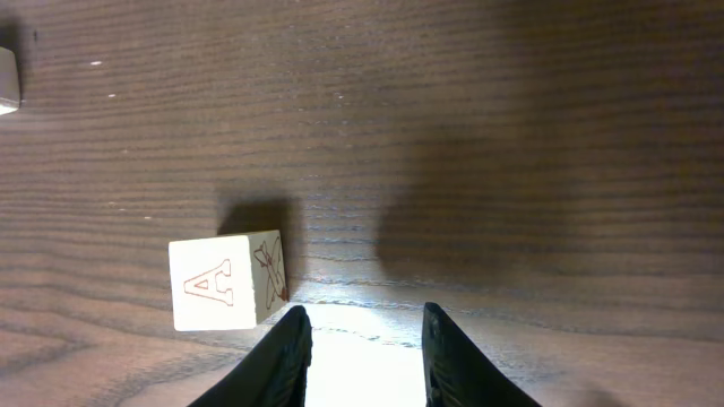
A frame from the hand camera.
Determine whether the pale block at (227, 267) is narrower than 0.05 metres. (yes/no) yes
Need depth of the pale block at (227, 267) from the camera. 0.118 metres
